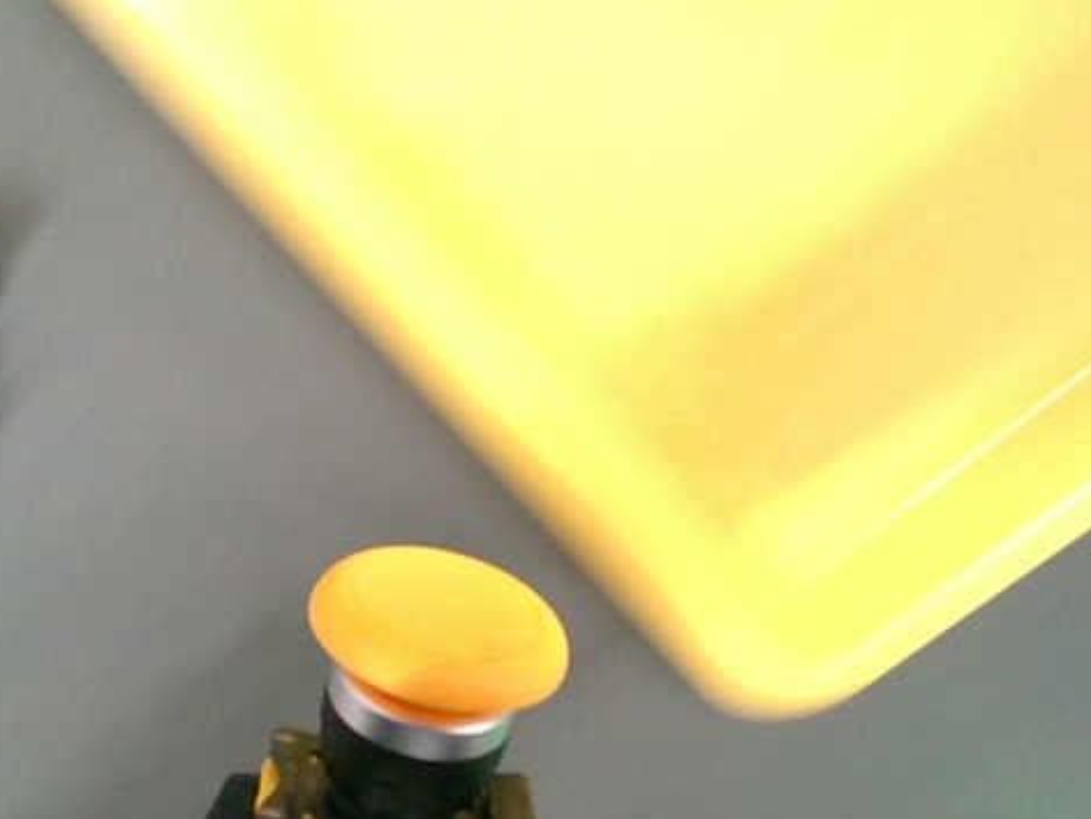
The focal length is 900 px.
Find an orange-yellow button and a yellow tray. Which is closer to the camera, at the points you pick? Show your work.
Orange-yellow button: pixel (442, 632), depth ≈ 12.6 cm
Yellow tray: pixel (756, 253), depth ≈ 24.8 cm
Comparison: 12.6 < 24.8
Closer: orange-yellow button
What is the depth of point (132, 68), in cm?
22.2
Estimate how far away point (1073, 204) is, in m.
0.248
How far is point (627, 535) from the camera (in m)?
0.254
